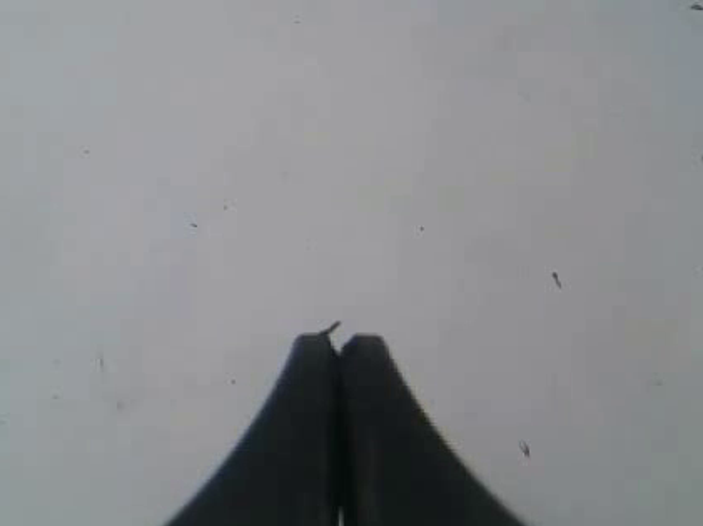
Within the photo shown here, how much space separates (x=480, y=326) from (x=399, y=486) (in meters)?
0.218

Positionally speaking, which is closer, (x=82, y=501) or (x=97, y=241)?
(x=82, y=501)

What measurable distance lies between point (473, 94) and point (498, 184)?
0.214 ft

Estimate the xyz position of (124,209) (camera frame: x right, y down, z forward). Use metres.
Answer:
(-0.087, -0.020, 0.314)

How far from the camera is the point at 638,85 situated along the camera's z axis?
0.411 m

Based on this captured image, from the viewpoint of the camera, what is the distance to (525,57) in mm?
419

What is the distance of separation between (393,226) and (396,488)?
24.6cm

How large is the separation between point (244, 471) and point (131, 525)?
0.542ft

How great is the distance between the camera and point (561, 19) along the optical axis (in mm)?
449

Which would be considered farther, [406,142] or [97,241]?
[406,142]

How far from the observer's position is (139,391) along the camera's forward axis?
261mm

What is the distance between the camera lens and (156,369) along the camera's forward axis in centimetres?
26.7

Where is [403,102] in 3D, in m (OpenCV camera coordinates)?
(0.024, -0.075, 0.382)

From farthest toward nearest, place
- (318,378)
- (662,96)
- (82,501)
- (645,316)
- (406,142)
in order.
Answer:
(662,96) > (406,142) > (645,316) > (82,501) > (318,378)

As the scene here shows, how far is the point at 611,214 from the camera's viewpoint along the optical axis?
1.127 feet

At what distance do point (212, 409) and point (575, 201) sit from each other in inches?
6.96

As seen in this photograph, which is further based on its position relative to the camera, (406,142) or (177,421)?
(406,142)

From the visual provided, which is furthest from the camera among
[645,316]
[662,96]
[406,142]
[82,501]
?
[662,96]

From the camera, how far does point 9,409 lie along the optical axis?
0.826 feet

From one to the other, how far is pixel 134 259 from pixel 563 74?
237 millimetres

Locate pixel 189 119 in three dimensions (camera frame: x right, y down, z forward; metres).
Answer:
(-0.071, -0.063, 0.356)

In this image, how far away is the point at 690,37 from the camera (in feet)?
1.469

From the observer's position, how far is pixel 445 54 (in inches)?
16.28
